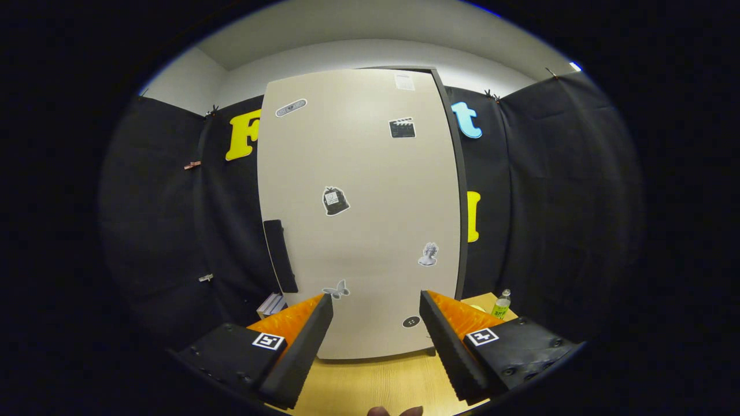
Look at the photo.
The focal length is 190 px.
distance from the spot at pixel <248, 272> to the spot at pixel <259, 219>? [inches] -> 13.7 in
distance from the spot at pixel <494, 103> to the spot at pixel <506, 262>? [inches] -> 50.3 in
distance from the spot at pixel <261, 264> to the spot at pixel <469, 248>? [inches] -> 45.3 in
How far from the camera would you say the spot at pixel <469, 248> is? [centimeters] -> 100.1 cm
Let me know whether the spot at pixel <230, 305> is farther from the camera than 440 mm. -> yep
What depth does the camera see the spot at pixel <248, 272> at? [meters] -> 0.806 m
